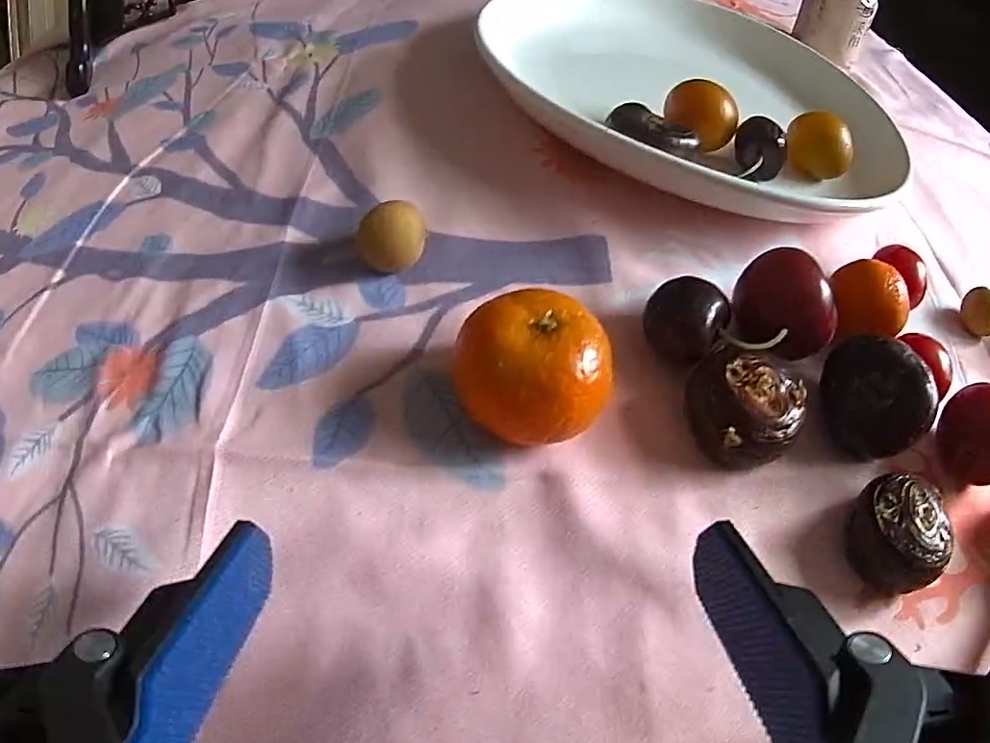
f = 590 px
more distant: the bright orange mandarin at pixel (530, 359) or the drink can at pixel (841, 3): the drink can
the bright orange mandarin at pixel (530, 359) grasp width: 4.4 centimetres
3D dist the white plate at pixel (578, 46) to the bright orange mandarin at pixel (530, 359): 26.3 centimetres
